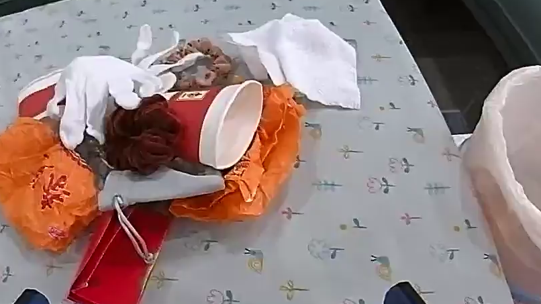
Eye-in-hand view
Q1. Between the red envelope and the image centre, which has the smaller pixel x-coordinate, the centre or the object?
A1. the object

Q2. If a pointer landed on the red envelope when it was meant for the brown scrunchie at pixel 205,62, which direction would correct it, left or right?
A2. right

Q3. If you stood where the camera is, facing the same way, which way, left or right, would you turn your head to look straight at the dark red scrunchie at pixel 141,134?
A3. left

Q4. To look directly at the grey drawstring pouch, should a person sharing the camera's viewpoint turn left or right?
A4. left

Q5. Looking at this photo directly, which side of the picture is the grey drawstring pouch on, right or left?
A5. left

